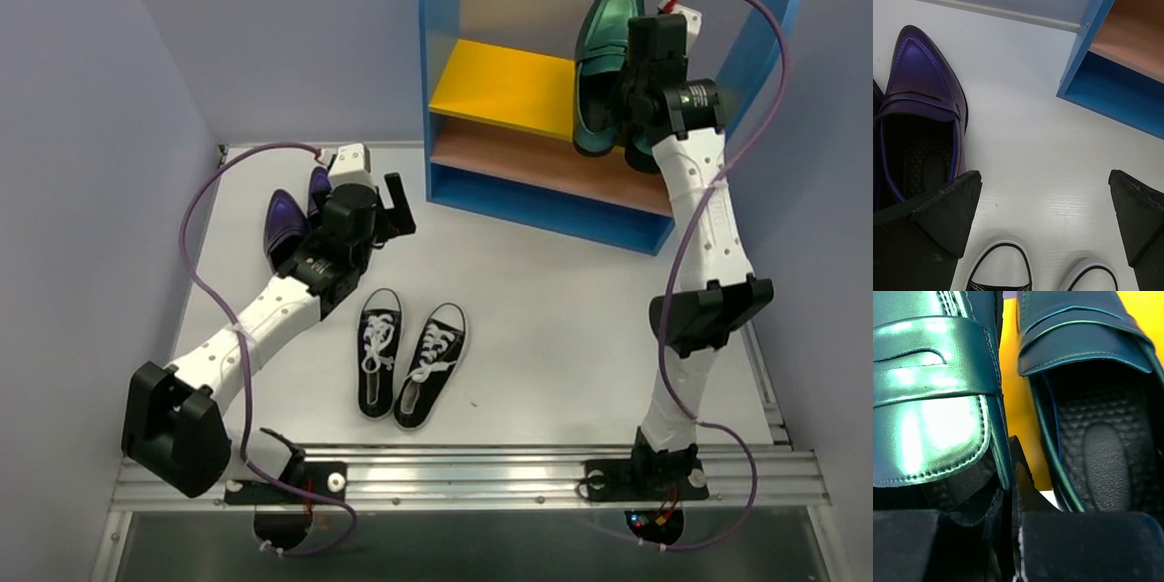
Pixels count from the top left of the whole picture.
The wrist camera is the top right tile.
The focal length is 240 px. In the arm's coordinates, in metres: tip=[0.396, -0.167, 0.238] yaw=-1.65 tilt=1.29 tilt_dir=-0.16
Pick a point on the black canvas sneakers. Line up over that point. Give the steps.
Black canvas sneakers: pixel (1001, 273)
Where the gripper would land: (1012, 215)
Offset right in the image ≈ -0.012 m
Offset up in the image ≈ -0.072 m
Image right, in the arm's axes = (cos(yaw), sin(yaw)) = (cos(-1.65), sin(-1.65)) = (-0.079, -0.997)
Image up, in the arm's axes = (-sin(yaw), cos(yaw)) = (0.997, -0.079)
Move = offset right × image right + offset up × image up = -0.012 × (-0.079, -0.997) + (-0.072) × (0.997, -0.079) = (-0.071, 0.018) m
Goal = tip + move = (0.396, -0.167) + (-0.071, 0.018) = (0.325, -0.149) m
Length of the move = √((-0.071)² + 0.018²) = 0.073 m
Lined up already (within 0.02 m)? 0.073 ≥ 0.02, so no
